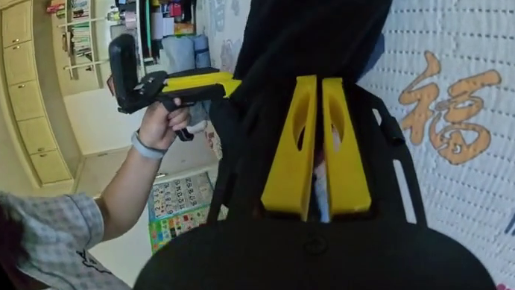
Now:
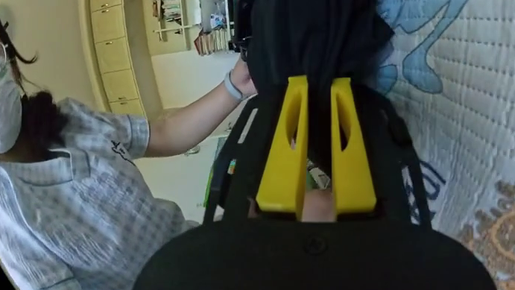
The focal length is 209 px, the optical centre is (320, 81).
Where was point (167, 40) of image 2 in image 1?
[78, 78]
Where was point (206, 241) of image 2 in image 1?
on the gripper
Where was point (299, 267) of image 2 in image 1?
on the gripper
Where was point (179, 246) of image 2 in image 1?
on the gripper
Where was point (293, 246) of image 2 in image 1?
on the gripper
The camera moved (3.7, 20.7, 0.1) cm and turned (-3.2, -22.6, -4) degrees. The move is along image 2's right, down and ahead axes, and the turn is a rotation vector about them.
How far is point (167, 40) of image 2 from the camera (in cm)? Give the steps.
In image 1: (78, 78)
Lens distortion: too large to triangulate
Depth by eye: about 205.0 cm
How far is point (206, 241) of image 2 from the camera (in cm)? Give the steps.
In image 1: it moves with the camera, so can't triangulate
Depth by eye: about 4.2 cm
